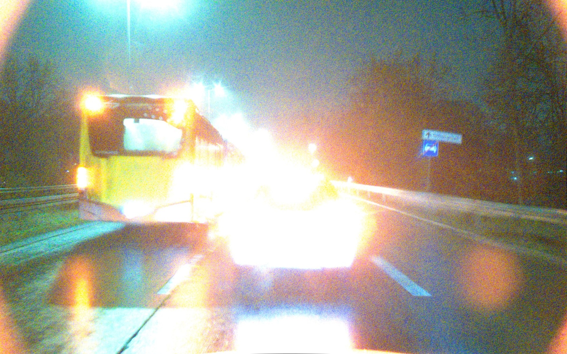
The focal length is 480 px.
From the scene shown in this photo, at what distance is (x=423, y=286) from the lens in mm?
6610

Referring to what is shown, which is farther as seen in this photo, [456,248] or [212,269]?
[456,248]

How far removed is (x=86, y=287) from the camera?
33.7 ft

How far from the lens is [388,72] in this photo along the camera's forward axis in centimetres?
3198

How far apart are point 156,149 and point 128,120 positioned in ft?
2.78

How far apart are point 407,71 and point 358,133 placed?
42.5 ft

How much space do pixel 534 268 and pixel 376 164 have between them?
36.2 m

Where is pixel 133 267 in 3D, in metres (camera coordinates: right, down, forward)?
(-3.36, 1.94, 10.40)

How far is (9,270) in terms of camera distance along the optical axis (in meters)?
7.23

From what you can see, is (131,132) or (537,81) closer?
(131,132)

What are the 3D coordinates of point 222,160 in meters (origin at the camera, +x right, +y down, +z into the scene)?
(-2.41, -0.48, 17.58)

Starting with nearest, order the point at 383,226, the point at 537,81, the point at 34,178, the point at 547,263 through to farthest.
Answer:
the point at 547,263
the point at 383,226
the point at 537,81
the point at 34,178

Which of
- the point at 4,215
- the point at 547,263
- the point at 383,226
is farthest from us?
the point at 383,226

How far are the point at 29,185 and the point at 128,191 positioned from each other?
32.3 m

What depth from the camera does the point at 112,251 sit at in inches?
363

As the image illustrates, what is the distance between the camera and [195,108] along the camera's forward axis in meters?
10.6

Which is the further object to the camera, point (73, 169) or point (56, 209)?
point (56, 209)

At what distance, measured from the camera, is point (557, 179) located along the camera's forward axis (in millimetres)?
15051

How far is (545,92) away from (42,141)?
39.5 metres

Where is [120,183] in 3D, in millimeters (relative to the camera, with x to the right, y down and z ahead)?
(-3633, 200, 10366)

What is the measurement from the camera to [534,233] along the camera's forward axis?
1254 cm

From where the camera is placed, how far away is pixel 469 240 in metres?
11.3

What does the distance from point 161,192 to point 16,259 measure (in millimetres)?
3068
